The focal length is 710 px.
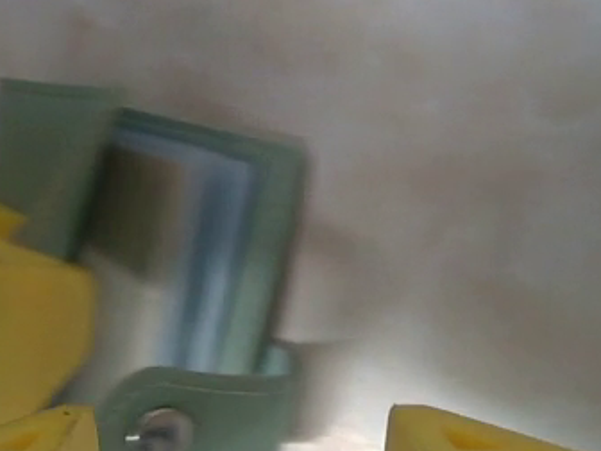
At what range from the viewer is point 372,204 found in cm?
13.8

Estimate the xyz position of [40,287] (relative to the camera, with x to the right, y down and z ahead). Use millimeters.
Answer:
(-40, 10, 107)

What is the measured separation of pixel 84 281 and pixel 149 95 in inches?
2.17

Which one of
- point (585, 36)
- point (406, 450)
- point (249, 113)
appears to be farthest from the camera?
point (249, 113)

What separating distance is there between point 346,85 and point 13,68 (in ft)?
0.313

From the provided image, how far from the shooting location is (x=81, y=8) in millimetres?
168

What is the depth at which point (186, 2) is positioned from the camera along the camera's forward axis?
154mm

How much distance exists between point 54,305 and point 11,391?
0.015 meters

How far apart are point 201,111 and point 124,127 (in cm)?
1.8

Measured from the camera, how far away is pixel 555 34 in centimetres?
12.2

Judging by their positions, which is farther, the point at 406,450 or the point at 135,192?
the point at 135,192

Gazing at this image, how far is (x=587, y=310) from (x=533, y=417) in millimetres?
21

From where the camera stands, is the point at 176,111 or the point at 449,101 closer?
the point at 449,101

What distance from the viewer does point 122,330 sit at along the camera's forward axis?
0.514 ft

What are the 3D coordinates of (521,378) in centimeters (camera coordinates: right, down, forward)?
(3.8, 2.6, 12.8)

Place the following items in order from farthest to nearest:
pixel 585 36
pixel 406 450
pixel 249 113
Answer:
pixel 249 113
pixel 585 36
pixel 406 450

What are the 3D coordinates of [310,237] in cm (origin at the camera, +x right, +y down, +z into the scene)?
(0.2, 0.2, 14.4)

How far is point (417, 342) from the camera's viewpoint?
5.35 inches

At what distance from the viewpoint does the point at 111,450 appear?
0.113 meters

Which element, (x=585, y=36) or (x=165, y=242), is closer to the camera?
(x=585, y=36)

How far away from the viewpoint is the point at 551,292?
0.125 m

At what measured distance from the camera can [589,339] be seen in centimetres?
12.3
